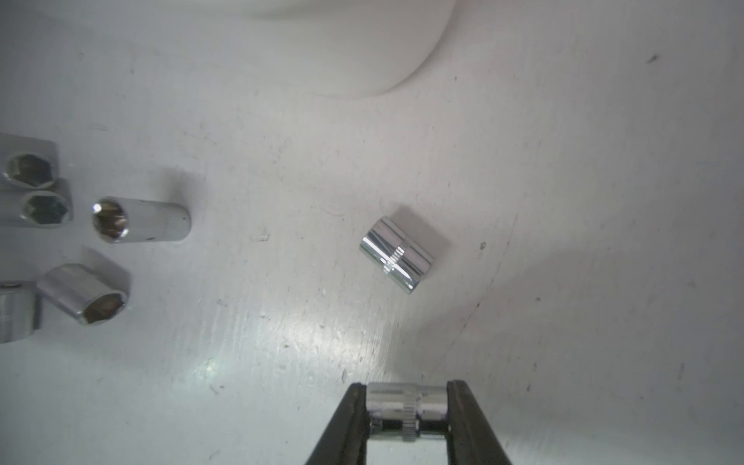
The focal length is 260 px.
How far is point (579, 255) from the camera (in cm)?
9.7
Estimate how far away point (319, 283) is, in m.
0.111
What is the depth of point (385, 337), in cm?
10.8
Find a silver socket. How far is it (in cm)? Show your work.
Position in the image: (128, 220)
Edge pixels: (141, 200), (141, 241)
Size in the image = 241 - 200 = 41 px
Real size ≈ 1.6 cm
Distance from the camera = focal length × real size / size in the image = 260 × 1.6 / 41 = 10.1 cm
